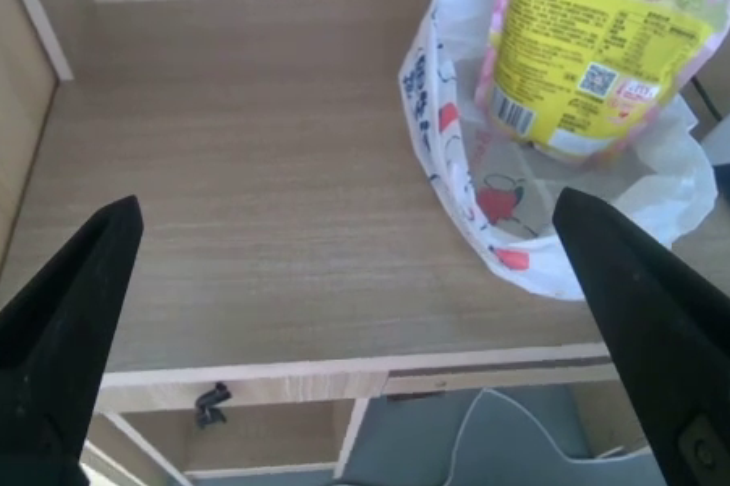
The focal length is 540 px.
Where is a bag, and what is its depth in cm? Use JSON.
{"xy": [499, 182], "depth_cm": 47.9}
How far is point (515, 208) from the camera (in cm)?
46.6
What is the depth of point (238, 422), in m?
0.907
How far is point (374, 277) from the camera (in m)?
0.428
